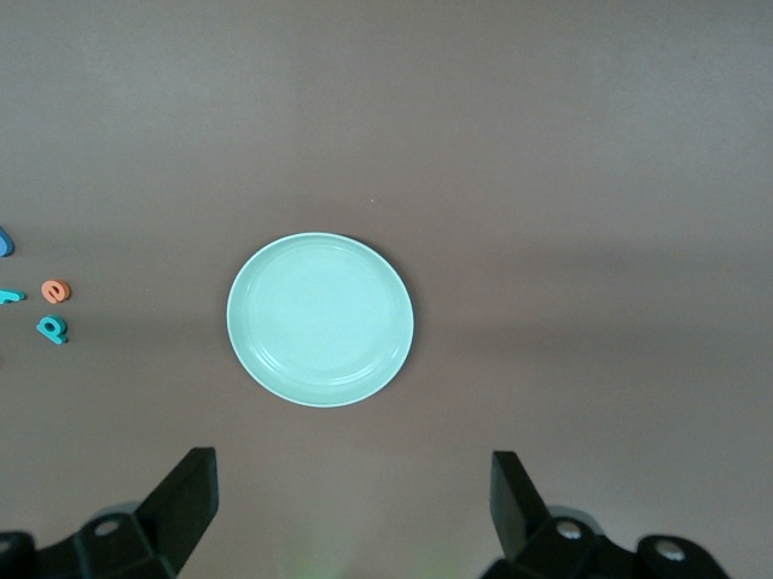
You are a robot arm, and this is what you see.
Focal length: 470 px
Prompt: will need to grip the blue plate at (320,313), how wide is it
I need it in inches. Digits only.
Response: 7.9

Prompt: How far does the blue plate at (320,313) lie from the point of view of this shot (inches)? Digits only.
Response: 20.3

